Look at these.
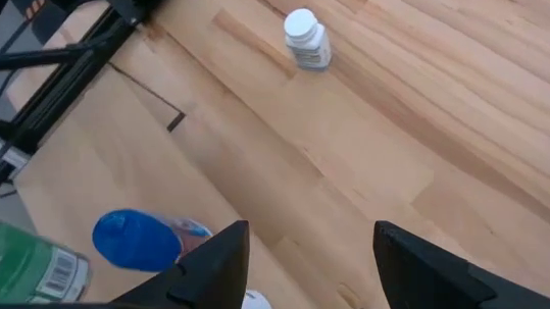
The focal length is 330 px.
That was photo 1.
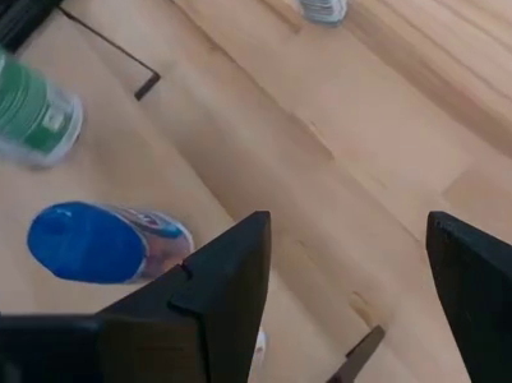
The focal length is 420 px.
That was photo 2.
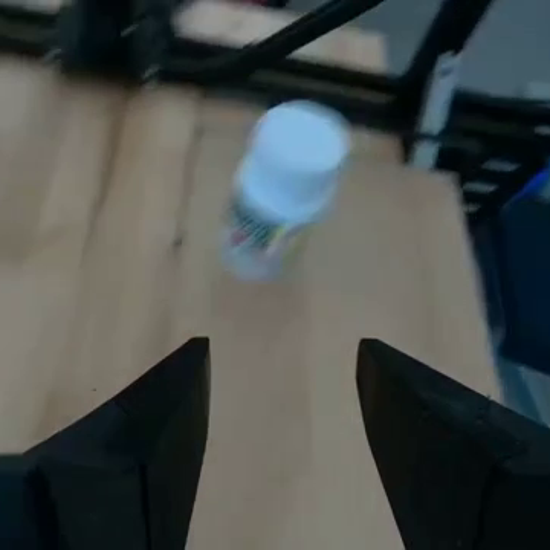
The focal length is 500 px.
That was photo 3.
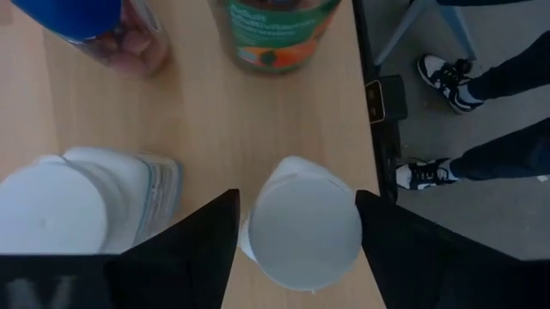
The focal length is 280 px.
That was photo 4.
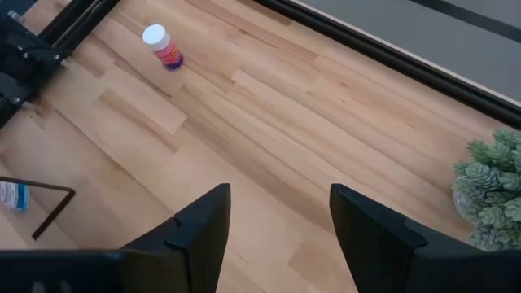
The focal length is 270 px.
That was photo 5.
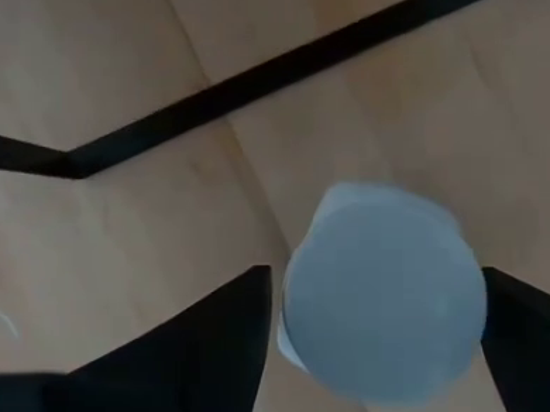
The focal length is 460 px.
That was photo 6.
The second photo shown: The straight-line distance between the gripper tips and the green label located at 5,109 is 0.250 metres.
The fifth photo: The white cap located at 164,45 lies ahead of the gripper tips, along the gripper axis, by 0.361 metres.
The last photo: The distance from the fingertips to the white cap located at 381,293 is 0.024 metres.
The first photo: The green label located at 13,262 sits 0.235 metres from the gripper's fingertips.
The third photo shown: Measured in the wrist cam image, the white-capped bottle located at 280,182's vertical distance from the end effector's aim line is 0.018 metres up.
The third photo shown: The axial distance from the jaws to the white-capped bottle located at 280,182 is 0.146 metres.
